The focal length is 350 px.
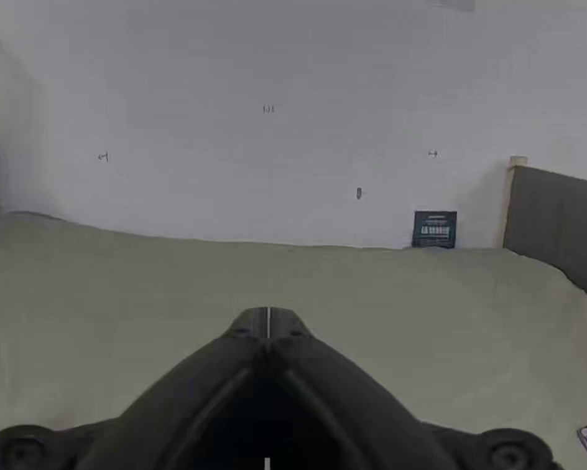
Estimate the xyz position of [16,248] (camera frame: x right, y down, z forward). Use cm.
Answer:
(-86.3, 8.7, 89.5)

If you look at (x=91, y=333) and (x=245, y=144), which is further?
(x=245, y=144)

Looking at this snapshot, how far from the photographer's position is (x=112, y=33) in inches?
42.17

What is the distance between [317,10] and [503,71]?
2.513ft

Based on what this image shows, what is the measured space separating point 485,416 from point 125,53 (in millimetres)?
1474

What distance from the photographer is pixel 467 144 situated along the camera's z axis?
1.200 m

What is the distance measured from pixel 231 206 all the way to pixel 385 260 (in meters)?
0.572

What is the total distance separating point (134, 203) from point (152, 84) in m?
0.461

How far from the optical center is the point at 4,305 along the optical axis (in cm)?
60.2

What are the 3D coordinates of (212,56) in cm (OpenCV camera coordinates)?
(-28.7, -62.2, 110.9)

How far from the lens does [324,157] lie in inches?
47.93

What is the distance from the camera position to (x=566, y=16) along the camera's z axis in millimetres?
1016

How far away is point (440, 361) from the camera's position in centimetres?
61.0

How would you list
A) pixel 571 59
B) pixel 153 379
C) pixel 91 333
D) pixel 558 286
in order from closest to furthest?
pixel 153 379 < pixel 91 333 < pixel 558 286 < pixel 571 59

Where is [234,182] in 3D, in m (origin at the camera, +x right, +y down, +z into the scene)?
(-0.210, -0.184, 1.240)

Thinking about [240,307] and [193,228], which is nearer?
[240,307]

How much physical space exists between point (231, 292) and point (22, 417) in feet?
1.814

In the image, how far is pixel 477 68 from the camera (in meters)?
1.114

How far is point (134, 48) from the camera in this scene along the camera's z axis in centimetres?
109.2

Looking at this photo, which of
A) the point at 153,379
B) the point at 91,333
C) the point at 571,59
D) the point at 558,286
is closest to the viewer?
the point at 153,379

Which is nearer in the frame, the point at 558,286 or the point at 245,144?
the point at 558,286

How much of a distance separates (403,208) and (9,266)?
1299mm

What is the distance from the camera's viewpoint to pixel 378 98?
1.155 meters
